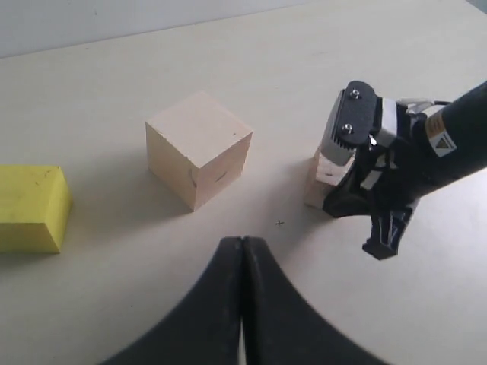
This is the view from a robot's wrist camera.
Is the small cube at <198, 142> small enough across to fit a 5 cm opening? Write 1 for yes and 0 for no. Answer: 0
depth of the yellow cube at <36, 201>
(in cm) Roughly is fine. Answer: The yellow cube at <36, 201> sits about 33 cm away.
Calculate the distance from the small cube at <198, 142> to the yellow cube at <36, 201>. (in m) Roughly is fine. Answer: approx 0.15 m
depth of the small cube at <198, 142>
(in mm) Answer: About 370 mm.
